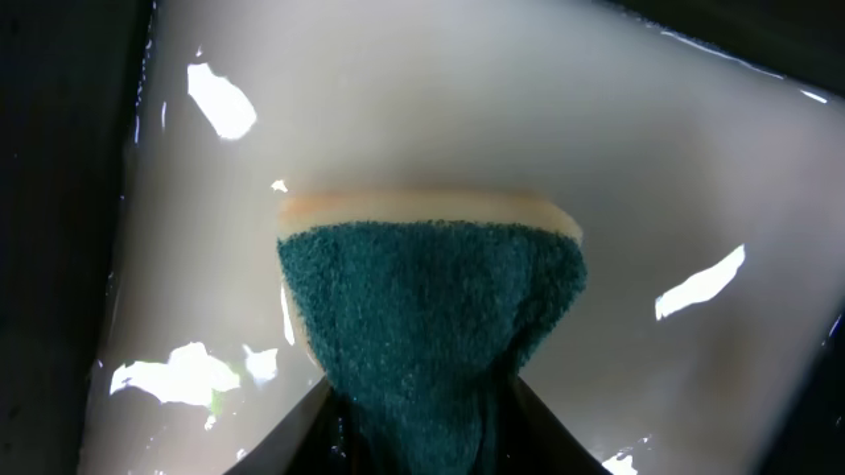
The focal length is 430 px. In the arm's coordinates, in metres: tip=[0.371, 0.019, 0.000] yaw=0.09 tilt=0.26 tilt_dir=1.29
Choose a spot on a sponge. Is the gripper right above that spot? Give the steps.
Sponge: at (436, 276)
Where the gripper would land: (418, 389)
Error right in the picture: about 0.003 m
Error up in the picture: about 0.029 m
Picture right, in the arm's axes = (cos(yaw), sin(yaw)) = (cos(0.09), sin(0.09)) = (0.996, 0.090)
Picture up, in the arm's axes = (-sin(yaw), cos(yaw)) = (-0.090, 0.996)
Move = error right * picture right + error up * picture up = 0.003 * (0.996, 0.090) + 0.029 * (-0.090, 0.996) = (0.000, 0.029) m
Goal = tip + move = (0.371, 0.019) + (0.000, 0.029) = (0.371, 0.048) m
Distance to move = sqrt(0.000^2 + 0.029^2) = 0.029 m
Lined up (within 0.02 m)? 0.029 >= 0.02, so no
